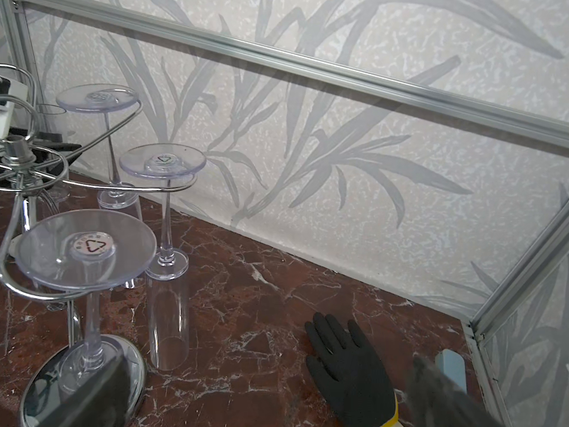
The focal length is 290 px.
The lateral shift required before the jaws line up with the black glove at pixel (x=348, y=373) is 13 cm right.
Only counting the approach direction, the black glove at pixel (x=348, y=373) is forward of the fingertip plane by 22 cm.
